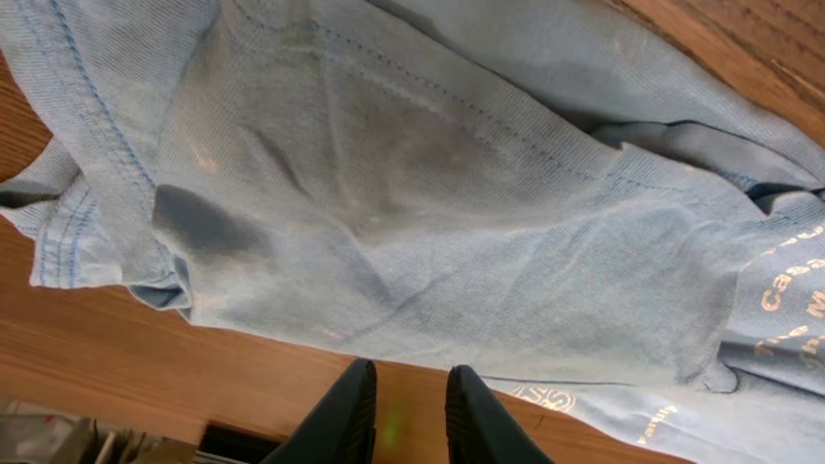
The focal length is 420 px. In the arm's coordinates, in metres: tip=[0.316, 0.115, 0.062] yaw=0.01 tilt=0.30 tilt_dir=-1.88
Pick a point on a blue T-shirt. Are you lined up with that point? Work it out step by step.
Blue T-shirt: pixel (426, 193)
Going straight down, the gripper lands at: (431, 197)
Error right in the image: about -0.001 m
Error up in the image: about 0.014 m
Image right, in the arm's axes = (cos(yaw), sin(yaw)) = (cos(0.01), sin(0.01)) = (1.000, 0.010)
Image up, in the arm's axes = (-sin(yaw), cos(yaw)) = (-0.010, 1.000)
Move = error right * image right + error up * image up = -0.001 * (1.000, 0.010) + 0.014 * (-0.010, 1.000) = (-0.001, 0.014) m
Goal = tip + move = (0.316, 0.115) + (-0.001, 0.014) = (0.315, 0.129) m
Distance to move = sqrt((-0.001)^2 + 0.014^2) = 0.014 m
Lined up (within 0.02 m)? 0.014 < 0.02, so yes
